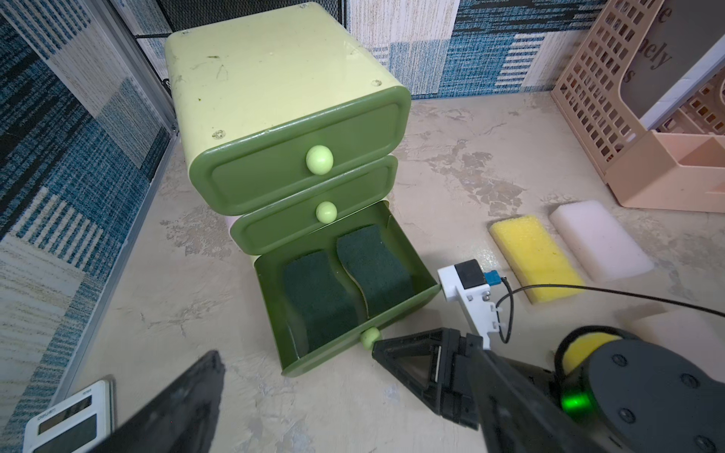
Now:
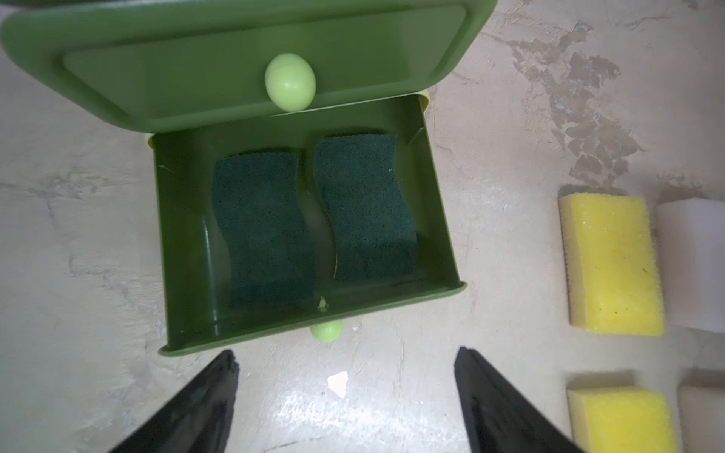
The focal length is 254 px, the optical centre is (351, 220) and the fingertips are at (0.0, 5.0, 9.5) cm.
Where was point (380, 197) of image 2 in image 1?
[380, 258]
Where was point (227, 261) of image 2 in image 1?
[301, 324]
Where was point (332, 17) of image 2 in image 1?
[339, 185]
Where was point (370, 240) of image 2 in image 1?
[382, 284]
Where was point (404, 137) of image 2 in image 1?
[384, 224]
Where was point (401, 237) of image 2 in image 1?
[400, 277]
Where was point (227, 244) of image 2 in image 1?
[299, 312]
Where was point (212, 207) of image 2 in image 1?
[285, 294]
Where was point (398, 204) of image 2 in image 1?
[392, 259]
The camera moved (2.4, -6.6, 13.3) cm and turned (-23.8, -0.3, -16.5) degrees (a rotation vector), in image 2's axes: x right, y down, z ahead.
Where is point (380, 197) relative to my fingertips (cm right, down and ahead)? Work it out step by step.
In image 1: (380, 258)
Lens distortion: small, but non-square pixels can throw off triangulation
Depth by eye ≈ 22.4 cm
Right of the camera = (x - centre x) · depth / focal length = (380 - 351) · 22.4 / 254 = 2.6 cm
Down from the camera = (y - centre y) · depth / focal length = (197 - 220) · 22.4 / 254 = -2.0 cm
Offset = (right, down, depth) - fingertips = (2.6, -2.0, 22.4) - (0.0, 5.0, 9.5) = (2.6, -7.0, 12.9) cm
Between the fingers? no
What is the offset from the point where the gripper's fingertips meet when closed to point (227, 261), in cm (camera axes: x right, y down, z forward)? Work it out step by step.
In image 1: (301, 324)
Lens distortion: small
Corrected for the turn = (301, 324) rotated by (23.8, 0.3, 16.5) degrees = (294, 198)
Parallax in x = 294 - 227 = 67 px
Pixels from centre = 294 - 351 = -57 px
Depth = (focal length · move right - pixels from centre · move ahead) / parallax = (254 · 2.4 - (-57) · 13.3) / 67 = (609.6 - (-758.1)) / 67 = 1367.7 / 67 = 20.4 cm
Right of the camera ≈ -9.9 cm
Down from the camera ≈ 3.1 cm
Offset = (right, down, depth) - fingertips = (-9.9, 3.1, 20.4) - (0.0, 5.0, 9.5) = (-9.9, -1.9, 10.9) cm
Between the fingers? no
